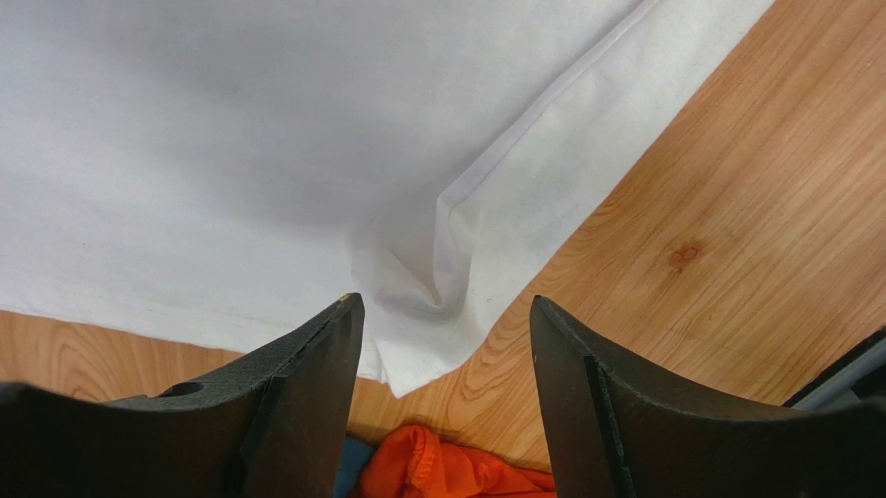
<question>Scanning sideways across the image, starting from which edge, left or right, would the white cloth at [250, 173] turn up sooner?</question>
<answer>Left</answer>
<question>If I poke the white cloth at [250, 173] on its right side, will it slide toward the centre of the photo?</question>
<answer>No</answer>
